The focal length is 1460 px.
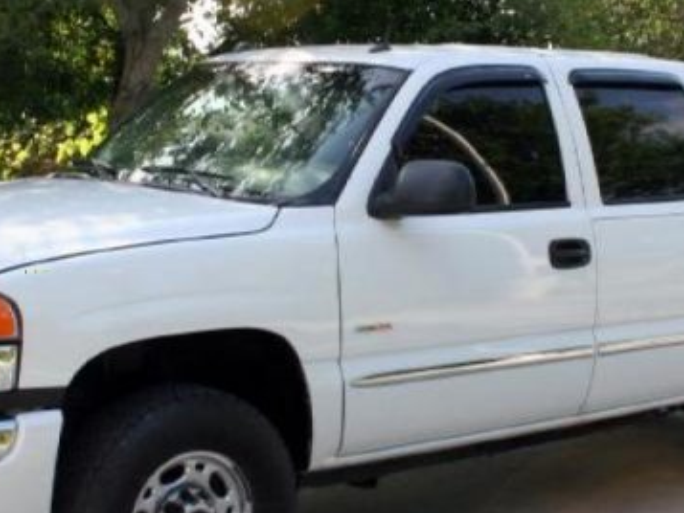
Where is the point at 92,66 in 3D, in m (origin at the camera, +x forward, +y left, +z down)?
(12.95, 2.20, -1.68)

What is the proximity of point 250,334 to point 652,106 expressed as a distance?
2433mm

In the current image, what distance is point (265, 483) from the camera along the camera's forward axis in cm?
491

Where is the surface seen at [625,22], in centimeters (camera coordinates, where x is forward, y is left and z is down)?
(1426, -280, -232)

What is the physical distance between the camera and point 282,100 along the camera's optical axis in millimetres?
5737

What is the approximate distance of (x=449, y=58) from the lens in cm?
573

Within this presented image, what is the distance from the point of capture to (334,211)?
510cm

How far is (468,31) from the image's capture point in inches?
445

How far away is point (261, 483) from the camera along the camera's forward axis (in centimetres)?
491

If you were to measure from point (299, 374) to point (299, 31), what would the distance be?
22.0ft

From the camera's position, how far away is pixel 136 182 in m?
5.66

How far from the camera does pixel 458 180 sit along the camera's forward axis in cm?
513

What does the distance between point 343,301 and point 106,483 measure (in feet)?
3.40

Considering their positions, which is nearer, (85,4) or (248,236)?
(248,236)

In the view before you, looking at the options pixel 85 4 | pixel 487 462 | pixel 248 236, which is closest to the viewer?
pixel 248 236

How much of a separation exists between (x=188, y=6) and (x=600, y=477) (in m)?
5.09

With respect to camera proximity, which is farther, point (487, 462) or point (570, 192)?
point (487, 462)

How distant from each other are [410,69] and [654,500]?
2.51m

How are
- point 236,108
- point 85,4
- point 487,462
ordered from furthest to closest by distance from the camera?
point 85,4
point 487,462
point 236,108

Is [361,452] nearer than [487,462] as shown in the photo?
Yes

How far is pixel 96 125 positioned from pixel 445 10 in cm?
343

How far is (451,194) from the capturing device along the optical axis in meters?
5.10

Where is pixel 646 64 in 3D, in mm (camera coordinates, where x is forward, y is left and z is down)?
(6550, -1382, -872)
